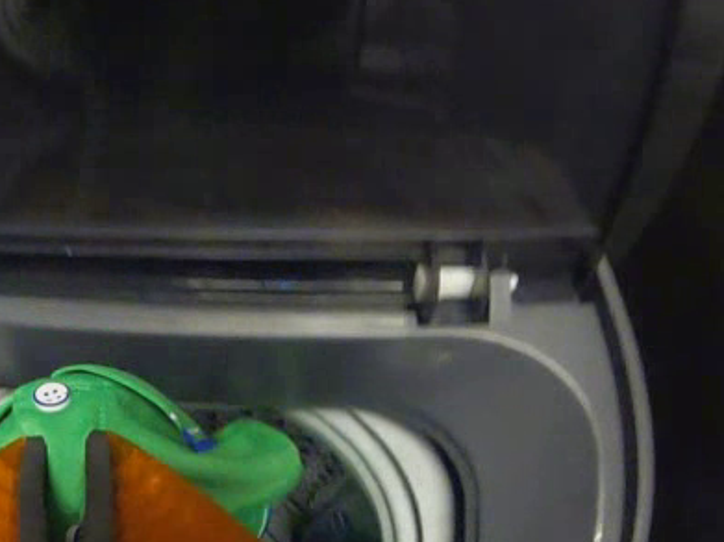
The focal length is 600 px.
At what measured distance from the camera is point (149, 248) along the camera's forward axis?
237 millimetres

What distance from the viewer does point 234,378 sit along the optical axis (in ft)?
0.837

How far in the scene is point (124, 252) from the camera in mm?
236

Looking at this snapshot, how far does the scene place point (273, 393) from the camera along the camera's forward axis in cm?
26.8

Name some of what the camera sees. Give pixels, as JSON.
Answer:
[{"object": "small garment", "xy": [143, 441]}, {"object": "drum", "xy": [400, 498]}]

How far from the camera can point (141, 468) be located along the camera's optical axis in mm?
126

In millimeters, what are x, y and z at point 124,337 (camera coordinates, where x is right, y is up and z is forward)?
(-93, -32, 224)

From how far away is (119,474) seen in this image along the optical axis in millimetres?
121

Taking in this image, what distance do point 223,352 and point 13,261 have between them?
10.6cm

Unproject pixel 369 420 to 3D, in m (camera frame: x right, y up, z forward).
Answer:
(0.010, -0.084, 0.292)

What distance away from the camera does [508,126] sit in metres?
0.270

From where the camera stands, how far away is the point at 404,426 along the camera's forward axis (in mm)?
296
